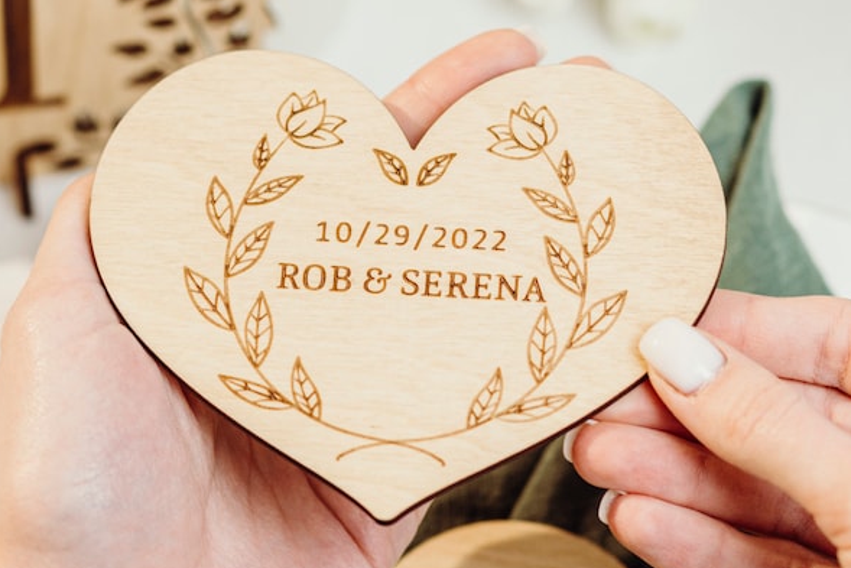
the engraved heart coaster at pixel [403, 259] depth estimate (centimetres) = 36.9
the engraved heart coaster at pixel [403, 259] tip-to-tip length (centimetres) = 11.3
